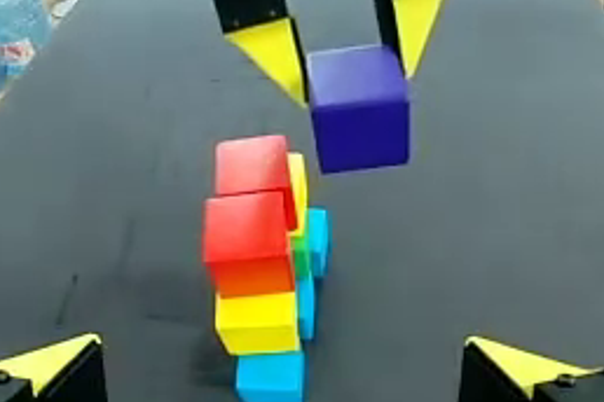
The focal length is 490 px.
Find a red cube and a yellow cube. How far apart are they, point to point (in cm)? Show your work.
Red cube: pixel (244, 246), depth ≈ 17.7 cm
Yellow cube: pixel (261, 323), depth ≈ 18.5 cm
Gap across the image ≈ 3.3 cm
Depth gap = 18.5 - 17.7 = 0.8 cm
Straight-line distance = √(gap across the image² + depth gap²) = √(3.3² + 0.8²) = 3.4 cm
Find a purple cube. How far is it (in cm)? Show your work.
Position in the image: (359, 85)
Opposite edges: (352, 47), (367, 168)
Size in pixels = √((367 - 352)² + (168 - 47)²) = 122 px
True size ≈ 4.1 cm
Distance from the camera = focal length · true size / size in pixels = 490 · 4.1 / 122 = 16.5 cm
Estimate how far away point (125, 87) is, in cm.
45.7
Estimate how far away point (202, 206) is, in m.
0.345
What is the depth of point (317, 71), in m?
0.159
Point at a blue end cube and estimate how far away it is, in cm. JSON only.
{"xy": [270, 377], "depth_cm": 22.5}
